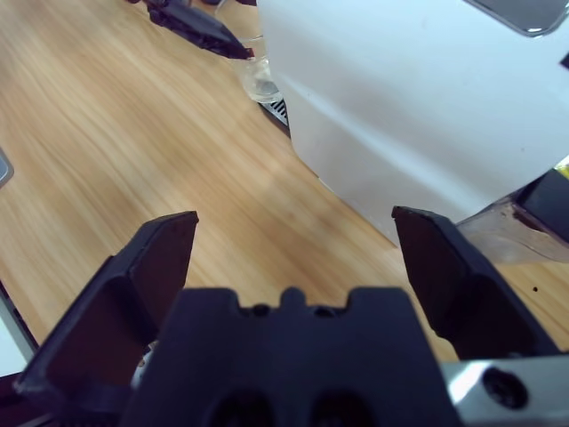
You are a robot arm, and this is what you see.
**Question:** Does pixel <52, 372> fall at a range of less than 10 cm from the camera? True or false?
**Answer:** true

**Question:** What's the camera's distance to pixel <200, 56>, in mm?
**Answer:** 374

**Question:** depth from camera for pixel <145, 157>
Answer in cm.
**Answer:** 34.6

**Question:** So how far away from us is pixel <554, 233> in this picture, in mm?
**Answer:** 131

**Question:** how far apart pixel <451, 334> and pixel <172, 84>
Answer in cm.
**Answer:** 42.7

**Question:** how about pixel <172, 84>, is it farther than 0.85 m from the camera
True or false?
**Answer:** false

